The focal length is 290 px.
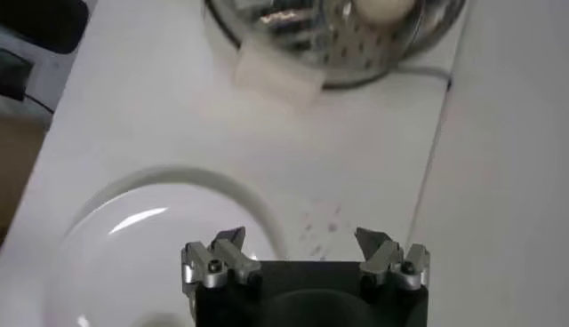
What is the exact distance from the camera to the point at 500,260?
1.854 ft

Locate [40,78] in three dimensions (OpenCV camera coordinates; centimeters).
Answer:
(-70.4, -24.5, 82.2)

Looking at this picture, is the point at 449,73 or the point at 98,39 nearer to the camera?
the point at 98,39

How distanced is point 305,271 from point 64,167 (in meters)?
0.410

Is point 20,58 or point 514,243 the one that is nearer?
point 514,243

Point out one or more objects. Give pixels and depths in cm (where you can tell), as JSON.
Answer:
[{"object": "plate", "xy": [133, 222], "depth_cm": 41.7}, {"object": "steamer", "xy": [302, 35]}]

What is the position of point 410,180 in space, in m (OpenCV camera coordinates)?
(0.222, 0.029, 0.525)

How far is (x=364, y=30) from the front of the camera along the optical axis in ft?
1.155

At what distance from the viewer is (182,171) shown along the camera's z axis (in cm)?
44.2

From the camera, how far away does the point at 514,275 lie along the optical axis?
0.571 metres

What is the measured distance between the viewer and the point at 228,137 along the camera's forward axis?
458 millimetres

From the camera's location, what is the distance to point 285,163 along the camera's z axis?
477 millimetres

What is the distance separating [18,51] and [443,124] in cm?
109.3

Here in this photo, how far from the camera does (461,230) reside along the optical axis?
0.548 metres

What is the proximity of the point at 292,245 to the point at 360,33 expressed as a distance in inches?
12.98

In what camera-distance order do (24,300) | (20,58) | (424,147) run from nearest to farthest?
(24,300) → (424,147) → (20,58)

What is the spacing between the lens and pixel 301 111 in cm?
48.3

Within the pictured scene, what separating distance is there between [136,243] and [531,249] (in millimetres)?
729
